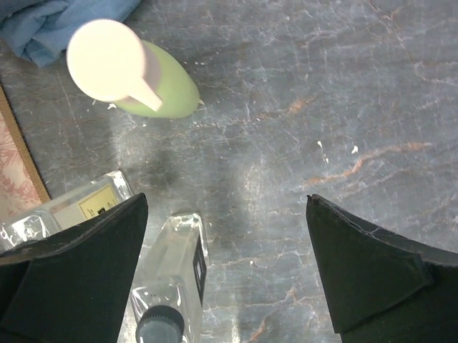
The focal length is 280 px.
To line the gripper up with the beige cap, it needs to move 71 millimeters left.
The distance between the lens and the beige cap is 167 millimeters.
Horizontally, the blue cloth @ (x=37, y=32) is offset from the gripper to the left.
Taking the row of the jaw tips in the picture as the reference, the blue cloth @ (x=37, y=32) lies above it.
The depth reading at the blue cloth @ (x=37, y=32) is 305 millimeters.
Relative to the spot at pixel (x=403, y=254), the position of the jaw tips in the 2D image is higher.
